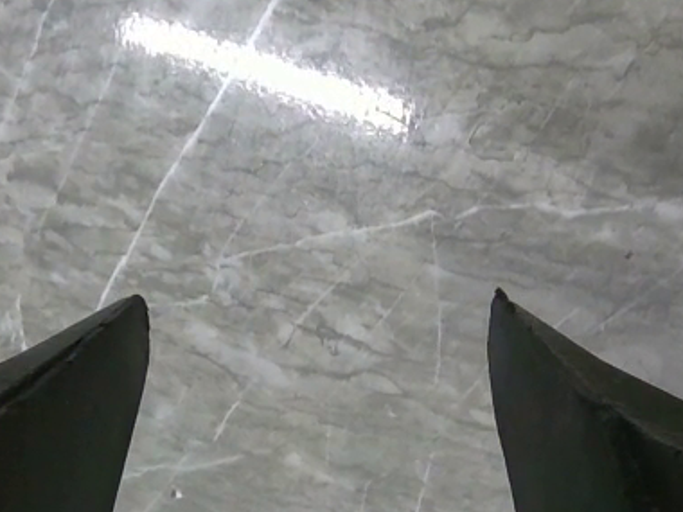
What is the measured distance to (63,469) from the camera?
107mm

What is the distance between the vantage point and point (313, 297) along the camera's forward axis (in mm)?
270

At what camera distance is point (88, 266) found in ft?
1.017

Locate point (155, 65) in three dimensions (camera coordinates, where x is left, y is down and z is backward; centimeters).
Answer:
(6.8, -6.9, -25.4)

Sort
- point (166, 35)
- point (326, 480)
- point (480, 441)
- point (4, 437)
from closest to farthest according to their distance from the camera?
point (4, 437) → point (166, 35) → point (480, 441) → point (326, 480)

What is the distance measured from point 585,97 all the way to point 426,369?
114mm

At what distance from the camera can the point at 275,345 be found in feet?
0.943

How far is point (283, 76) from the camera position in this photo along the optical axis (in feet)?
0.777

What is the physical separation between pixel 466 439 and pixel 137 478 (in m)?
0.180

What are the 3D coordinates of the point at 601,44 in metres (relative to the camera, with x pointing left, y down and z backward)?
(-0.073, -0.059, -0.196)

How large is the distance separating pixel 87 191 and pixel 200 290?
0.063 m

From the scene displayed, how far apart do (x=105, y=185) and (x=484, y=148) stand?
156mm

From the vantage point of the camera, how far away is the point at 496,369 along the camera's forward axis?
14.4 centimetres

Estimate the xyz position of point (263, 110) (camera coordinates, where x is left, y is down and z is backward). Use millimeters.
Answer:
(27, -51, -245)

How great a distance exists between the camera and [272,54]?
235 millimetres

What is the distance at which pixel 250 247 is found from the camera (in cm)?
27.1

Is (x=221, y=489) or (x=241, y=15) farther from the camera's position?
(x=221, y=489)

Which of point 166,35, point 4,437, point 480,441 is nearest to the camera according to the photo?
point 4,437

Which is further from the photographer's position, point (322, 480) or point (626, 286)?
point (322, 480)

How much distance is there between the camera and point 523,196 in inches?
8.76

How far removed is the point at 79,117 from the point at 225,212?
0.235ft

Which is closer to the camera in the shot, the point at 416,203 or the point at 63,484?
the point at 63,484

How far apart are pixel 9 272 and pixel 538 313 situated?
24.2 centimetres
